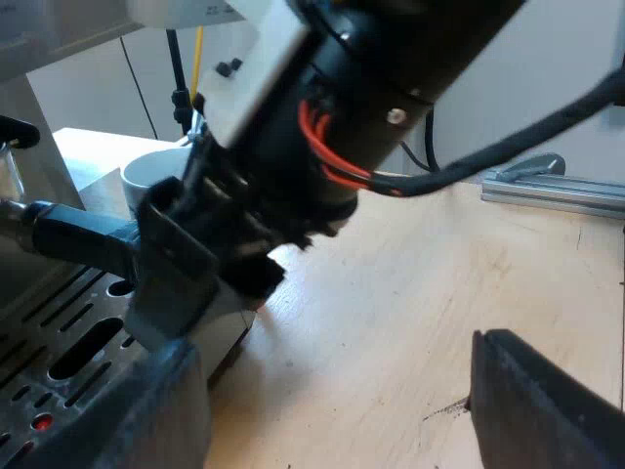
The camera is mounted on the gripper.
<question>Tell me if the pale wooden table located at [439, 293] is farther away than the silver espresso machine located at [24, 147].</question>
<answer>Yes</answer>
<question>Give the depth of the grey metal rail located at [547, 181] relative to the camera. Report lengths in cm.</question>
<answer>57.2 cm</answer>
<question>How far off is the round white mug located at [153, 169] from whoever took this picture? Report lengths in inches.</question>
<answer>20.0 in</answer>
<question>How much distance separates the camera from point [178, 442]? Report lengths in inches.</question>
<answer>4.1 in</answer>
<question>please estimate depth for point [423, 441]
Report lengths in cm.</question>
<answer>35.8 cm</answer>
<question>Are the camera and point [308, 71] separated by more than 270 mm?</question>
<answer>No</answer>
